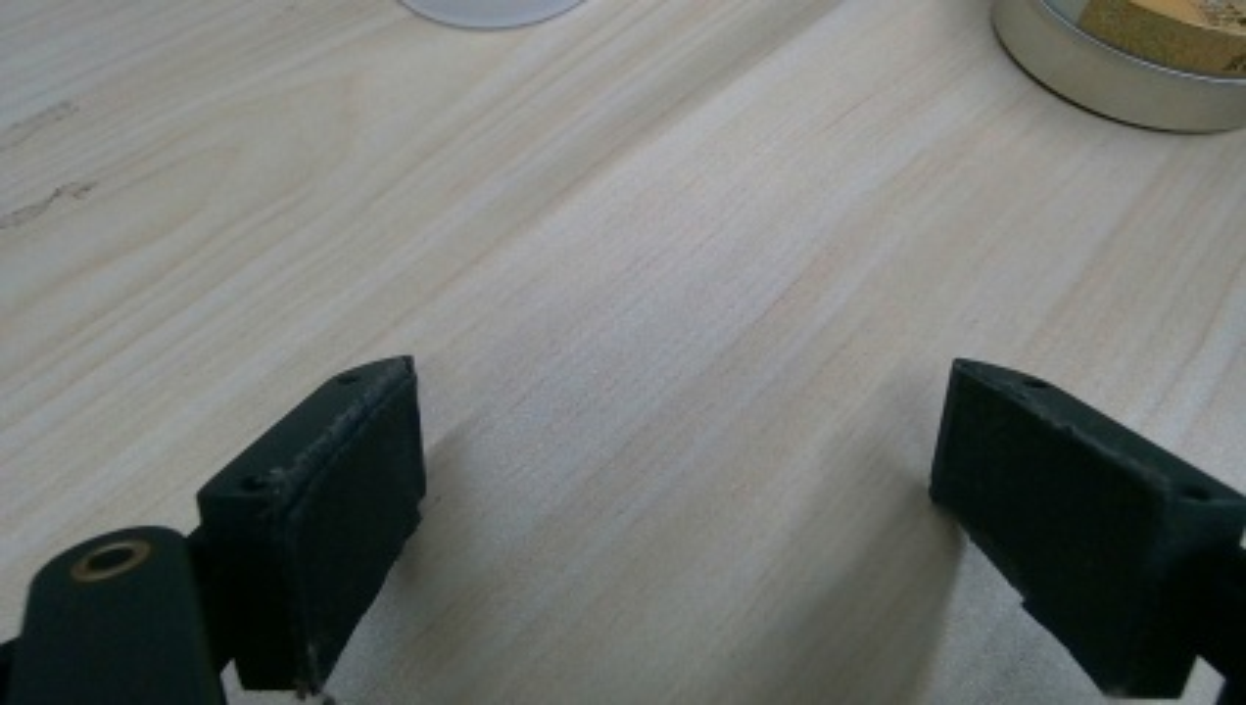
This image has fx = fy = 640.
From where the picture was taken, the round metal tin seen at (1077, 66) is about 5 inches away.
